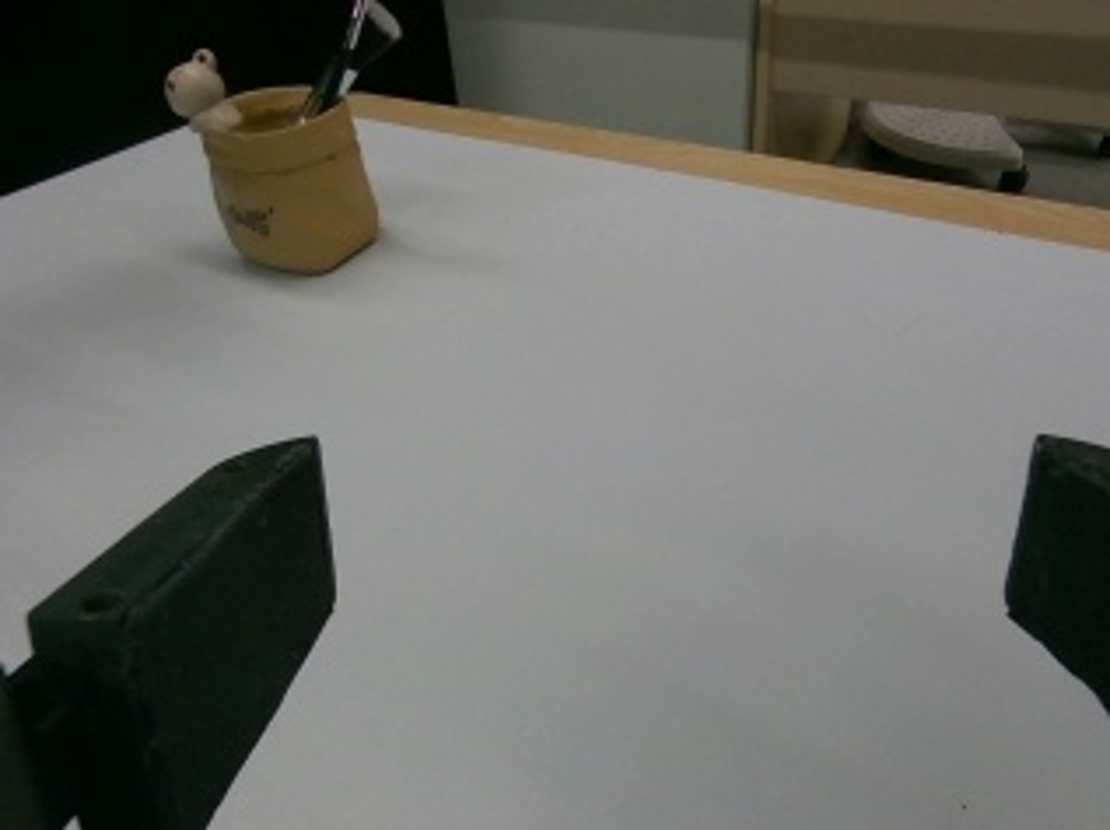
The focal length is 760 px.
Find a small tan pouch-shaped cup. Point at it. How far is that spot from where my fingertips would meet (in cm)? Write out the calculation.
Where the fingertips would meet: pixel (661, 464), depth ≈ 11.2 cm
Small tan pouch-shaped cup: pixel (295, 201), depth ≈ 38.1 cm
Ahead = object depth − fingertip depth = 38.1 − 11.2 = 26.9 cm
Right of the fingertips ≈ -16.2 cm
Down from the fingertips ≈ -11.6 cm
Distance = √(ahead² + right² + down²) = √(26.9² + (-16.2)² + (-11.6)²) = 33.5 cm
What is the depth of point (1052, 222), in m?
0.434
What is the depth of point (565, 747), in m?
0.198
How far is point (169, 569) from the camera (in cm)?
6.4
